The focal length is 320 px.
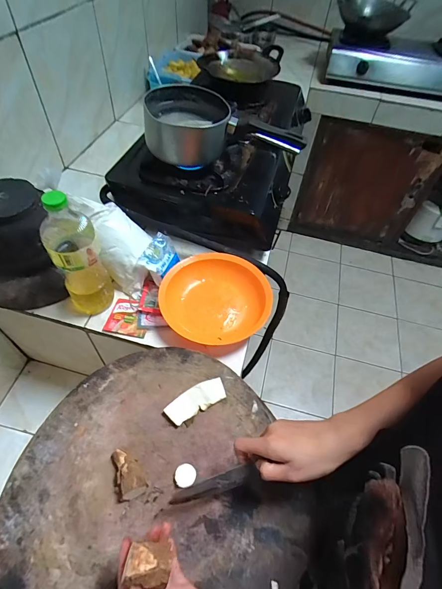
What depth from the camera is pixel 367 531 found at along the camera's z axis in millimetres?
290

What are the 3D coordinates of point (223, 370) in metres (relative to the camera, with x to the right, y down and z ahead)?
(0.004, 0.117, 0.489)

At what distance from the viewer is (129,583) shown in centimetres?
27.5

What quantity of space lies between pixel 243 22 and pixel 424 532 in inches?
67.07

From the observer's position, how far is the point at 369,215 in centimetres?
168.3

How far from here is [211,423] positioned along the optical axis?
1.451 feet

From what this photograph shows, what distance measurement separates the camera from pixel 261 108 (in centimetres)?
85.1

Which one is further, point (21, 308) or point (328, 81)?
point (328, 81)

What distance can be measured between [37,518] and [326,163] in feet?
5.276

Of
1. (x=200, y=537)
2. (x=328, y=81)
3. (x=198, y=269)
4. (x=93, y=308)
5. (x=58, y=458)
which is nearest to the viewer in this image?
(x=200, y=537)

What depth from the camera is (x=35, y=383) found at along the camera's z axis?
2.554 ft

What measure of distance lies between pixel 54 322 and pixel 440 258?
194.2 cm

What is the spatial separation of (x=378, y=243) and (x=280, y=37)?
1126 mm

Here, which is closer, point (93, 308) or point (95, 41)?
point (93, 308)

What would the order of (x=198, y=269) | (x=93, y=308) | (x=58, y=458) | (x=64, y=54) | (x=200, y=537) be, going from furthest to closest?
1. (x=64, y=54)
2. (x=198, y=269)
3. (x=93, y=308)
4. (x=58, y=458)
5. (x=200, y=537)

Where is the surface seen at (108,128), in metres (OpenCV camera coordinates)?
(-0.340, -0.504, 0.957)

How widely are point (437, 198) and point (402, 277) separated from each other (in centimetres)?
43.4

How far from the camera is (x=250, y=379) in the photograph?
48.48 inches

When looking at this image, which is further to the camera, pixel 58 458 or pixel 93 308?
pixel 93 308

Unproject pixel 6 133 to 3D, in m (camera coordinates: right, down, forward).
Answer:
(-0.442, -0.333, 0.652)

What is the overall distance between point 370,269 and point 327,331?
20.03 inches

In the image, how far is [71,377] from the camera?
0.791 meters

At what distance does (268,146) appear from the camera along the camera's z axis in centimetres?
76.0
